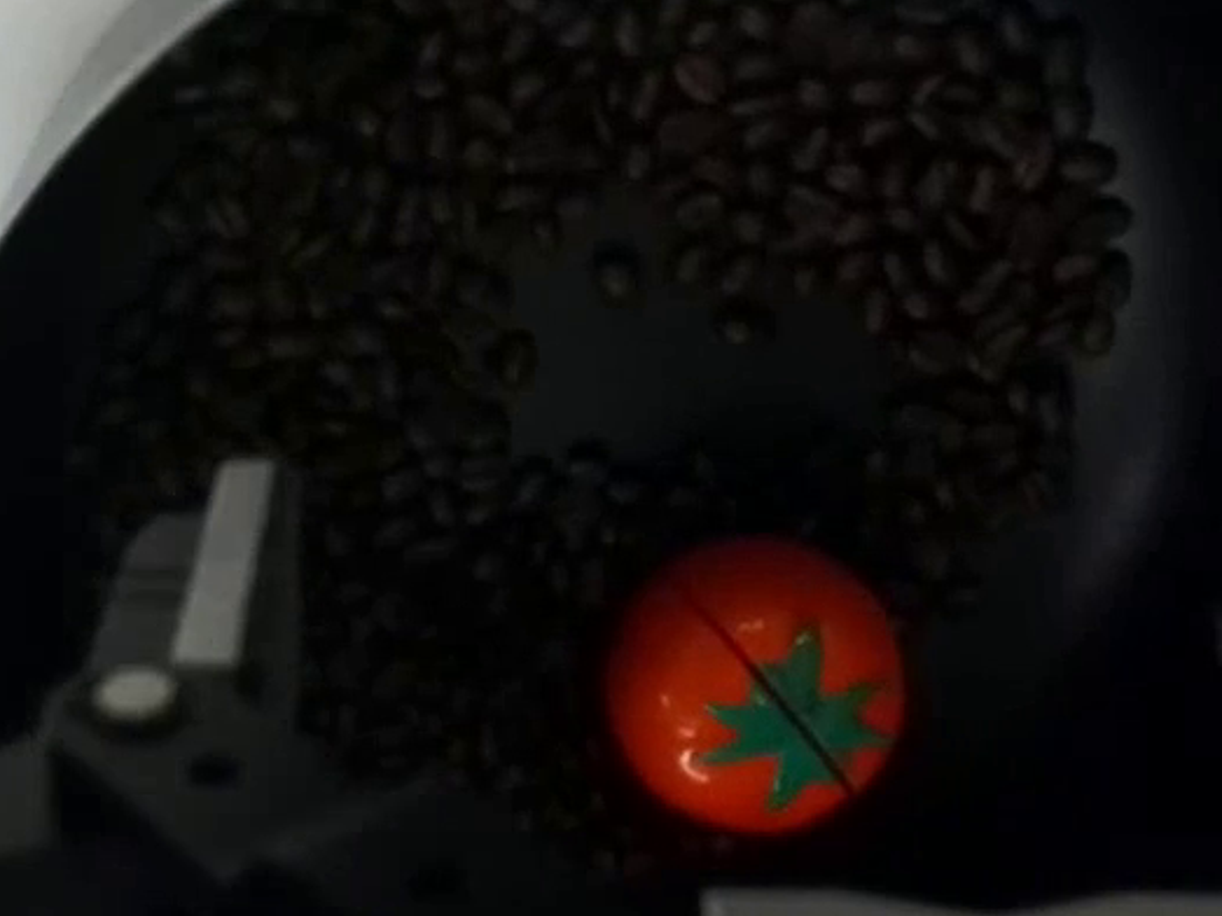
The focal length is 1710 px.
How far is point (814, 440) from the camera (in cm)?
35.9
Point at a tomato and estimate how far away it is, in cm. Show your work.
Location: (755, 685)
Opposite edges: (606, 688), (905, 688)
Span in pixels = 905 − 606 = 299 px
True span ≈ 5.9 cm
Distance = focal length × true span / span in pixels = 1710 × 5.9 / 299 = 33.7 cm
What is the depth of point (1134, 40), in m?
0.31
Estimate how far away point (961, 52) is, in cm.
32.4
